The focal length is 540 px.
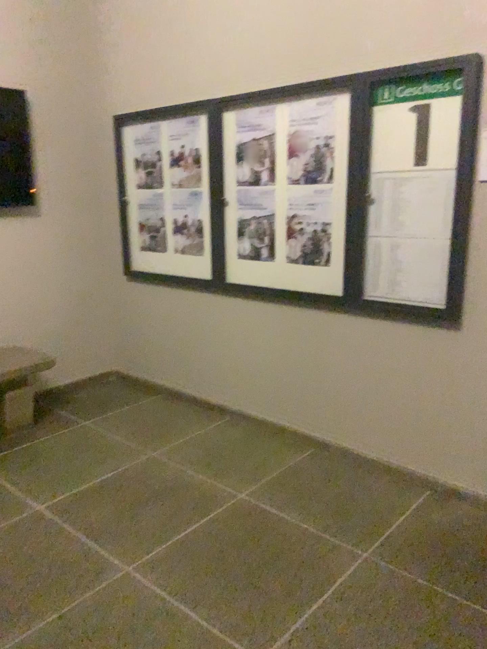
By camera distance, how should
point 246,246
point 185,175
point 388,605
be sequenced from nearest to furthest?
point 388,605 < point 246,246 < point 185,175

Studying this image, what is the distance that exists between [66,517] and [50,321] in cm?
180

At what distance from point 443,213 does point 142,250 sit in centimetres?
224

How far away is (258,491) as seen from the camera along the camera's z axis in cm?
263

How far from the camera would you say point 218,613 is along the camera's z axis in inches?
74.3

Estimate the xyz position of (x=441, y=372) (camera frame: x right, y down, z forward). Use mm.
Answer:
(951, 265, 2574)

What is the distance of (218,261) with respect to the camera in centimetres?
347

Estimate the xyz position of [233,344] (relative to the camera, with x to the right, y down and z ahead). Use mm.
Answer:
(-59, 179, 3510)

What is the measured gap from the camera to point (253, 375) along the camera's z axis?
3434 millimetres

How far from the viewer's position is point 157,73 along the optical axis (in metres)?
3.55

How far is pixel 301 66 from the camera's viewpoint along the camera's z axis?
9.22ft

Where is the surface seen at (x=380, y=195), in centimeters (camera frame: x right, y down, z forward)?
(67, -60, 263)

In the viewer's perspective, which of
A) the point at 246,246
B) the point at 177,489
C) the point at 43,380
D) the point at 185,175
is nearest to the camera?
the point at 177,489

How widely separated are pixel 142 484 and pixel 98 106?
2.70 meters

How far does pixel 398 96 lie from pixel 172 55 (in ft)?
5.38

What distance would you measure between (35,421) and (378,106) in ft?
9.02

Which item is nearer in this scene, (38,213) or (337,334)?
(337,334)

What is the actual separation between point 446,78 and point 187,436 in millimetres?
2312

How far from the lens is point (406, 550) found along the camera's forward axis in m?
2.21

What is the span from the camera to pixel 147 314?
4059 mm

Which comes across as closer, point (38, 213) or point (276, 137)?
point (276, 137)

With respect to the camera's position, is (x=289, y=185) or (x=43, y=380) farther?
(x=43, y=380)

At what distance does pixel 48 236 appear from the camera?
379cm
